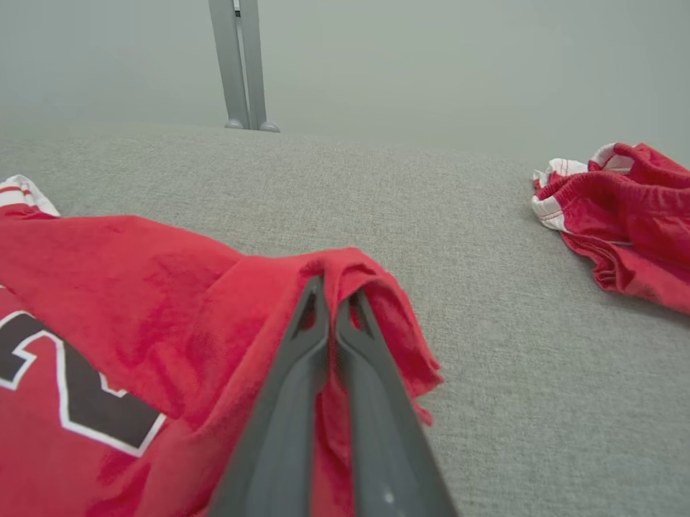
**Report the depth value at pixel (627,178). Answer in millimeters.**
approximately 250 millimeters

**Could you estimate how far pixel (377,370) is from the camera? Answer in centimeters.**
approximately 7 centimeters

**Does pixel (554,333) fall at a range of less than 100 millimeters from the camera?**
no

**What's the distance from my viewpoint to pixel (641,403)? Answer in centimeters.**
approximately 18 centimeters

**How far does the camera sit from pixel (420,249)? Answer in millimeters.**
approximately 240 millimeters

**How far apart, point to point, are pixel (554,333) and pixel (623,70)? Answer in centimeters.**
approximately 59 centimeters

